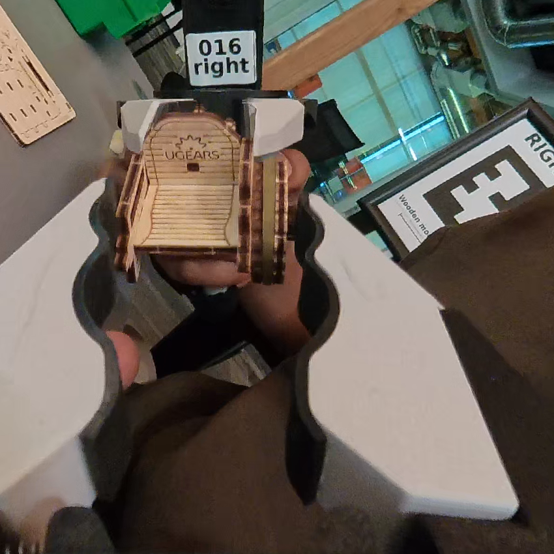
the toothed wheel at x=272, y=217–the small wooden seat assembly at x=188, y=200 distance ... 2.5cm
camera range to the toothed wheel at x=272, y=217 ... 13.0cm
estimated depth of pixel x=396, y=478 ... 6.9cm
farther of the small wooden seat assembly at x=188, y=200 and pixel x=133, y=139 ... Pixel x=133, y=139
